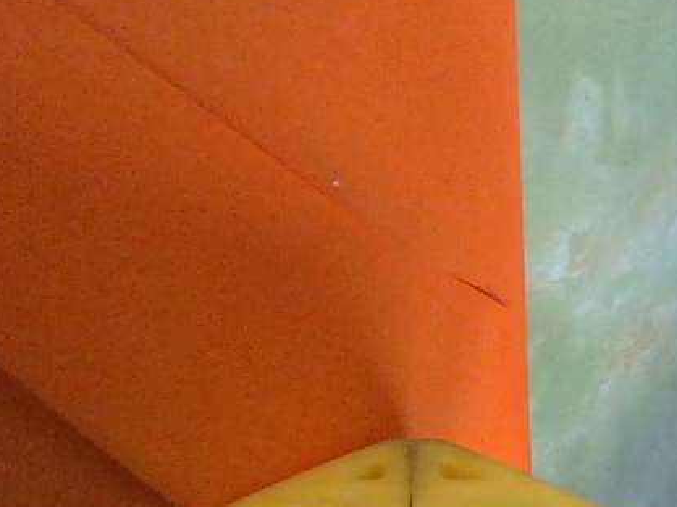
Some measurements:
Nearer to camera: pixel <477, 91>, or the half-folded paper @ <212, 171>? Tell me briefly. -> Closer: the half-folded paper @ <212, 171>
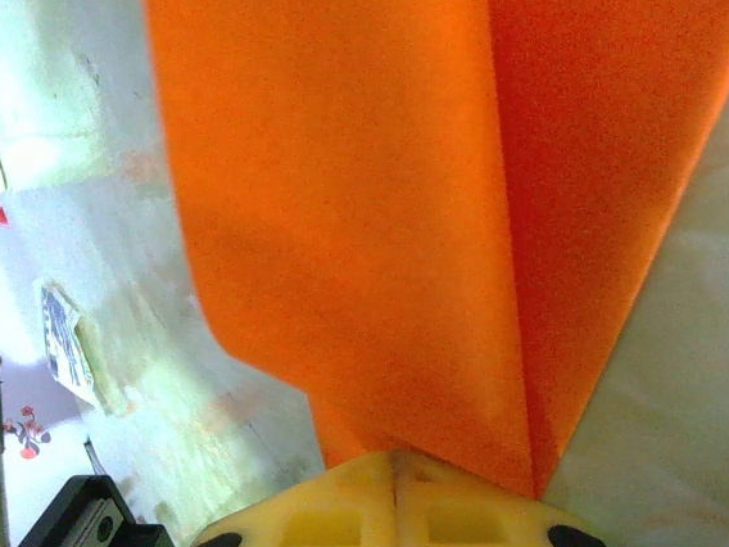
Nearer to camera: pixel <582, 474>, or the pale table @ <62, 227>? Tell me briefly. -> Closer: pixel <582, 474>
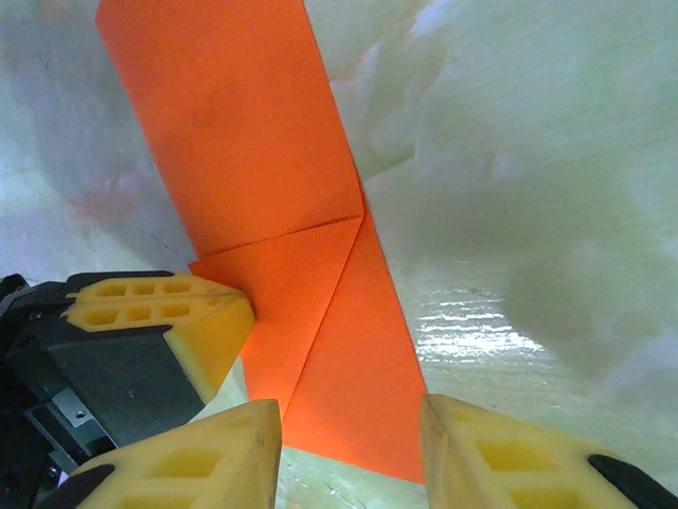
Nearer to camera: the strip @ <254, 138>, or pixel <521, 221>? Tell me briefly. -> Closer: pixel <521, 221>
